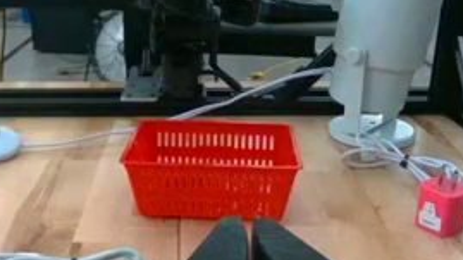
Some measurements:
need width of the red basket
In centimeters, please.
15.2cm.
